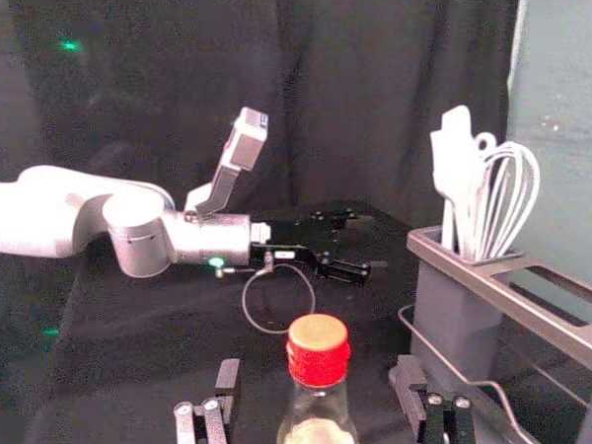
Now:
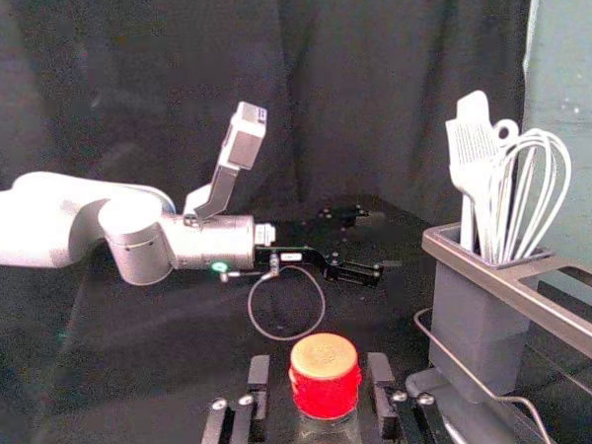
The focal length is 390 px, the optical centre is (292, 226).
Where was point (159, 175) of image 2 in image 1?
[155, 172]
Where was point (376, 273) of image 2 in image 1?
[364, 272]
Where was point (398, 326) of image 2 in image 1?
[382, 322]
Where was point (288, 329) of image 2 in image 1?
[279, 323]
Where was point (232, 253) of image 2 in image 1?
[229, 249]
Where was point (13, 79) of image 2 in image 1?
[15, 73]
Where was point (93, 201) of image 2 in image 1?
[97, 196]
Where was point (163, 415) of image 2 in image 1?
[159, 400]
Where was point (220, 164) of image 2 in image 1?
[222, 164]
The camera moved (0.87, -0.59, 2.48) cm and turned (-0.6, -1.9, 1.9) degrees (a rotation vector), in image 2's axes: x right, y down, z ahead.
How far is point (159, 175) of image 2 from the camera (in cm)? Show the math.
Match in image 1: (155, 172)
Lens distortion: small
Without the rotation = (155, 172) rotated by (0.6, 1.9, -1.9) degrees = (167, 173)
Disparity in x = 167 - 159 = 8 px, too small to triangulate
Estimated depth ~ 77.3 cm
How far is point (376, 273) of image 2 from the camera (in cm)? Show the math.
Match in image 1: (364, 272)
Lens distortion: small
Without the rotation = (364, 272) rotated by (0.6, 1.9, -1.9) degrees = (379, 266)
Disparity in y = 266 - 273 = -7 px, too small to triangulate
Estimated depth ~ 38.4 cm
